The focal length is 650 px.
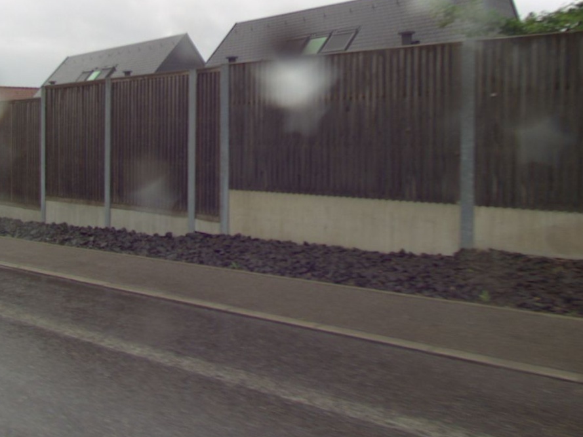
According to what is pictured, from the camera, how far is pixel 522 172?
7983 millimetres

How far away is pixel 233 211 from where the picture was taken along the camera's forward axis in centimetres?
1050

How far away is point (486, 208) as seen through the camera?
8226 millimetres

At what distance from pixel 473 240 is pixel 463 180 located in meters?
0.72

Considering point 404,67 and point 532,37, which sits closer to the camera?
point 532,37

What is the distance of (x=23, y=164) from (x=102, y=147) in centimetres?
325

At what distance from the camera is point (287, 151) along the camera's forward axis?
32.0 ft

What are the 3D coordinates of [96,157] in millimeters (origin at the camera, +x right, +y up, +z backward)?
(-3896, 1171, -12696)

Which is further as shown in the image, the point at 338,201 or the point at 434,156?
the point at 338,201

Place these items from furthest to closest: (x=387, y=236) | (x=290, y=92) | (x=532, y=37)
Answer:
(x=290, y=92) → (x=387, y=236) → (x=532, y=37)

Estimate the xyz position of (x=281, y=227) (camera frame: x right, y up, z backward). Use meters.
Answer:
(-0.18, -0.13, -9.94)

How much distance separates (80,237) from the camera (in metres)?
11.4

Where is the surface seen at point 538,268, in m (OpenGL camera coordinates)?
(2.63, -0.50, -7.50)

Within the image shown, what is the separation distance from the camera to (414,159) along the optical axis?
870cm

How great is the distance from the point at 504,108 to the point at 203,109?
15.8ft

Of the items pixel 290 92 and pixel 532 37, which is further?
pixel 290 92

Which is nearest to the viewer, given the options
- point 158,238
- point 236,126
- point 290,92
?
point 290,92

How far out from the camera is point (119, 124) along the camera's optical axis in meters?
12.1

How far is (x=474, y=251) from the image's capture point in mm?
8208

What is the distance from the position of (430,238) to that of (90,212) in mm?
7218

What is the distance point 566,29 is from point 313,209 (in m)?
3.95

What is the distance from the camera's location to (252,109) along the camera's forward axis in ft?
32.9

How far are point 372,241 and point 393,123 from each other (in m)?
1.58
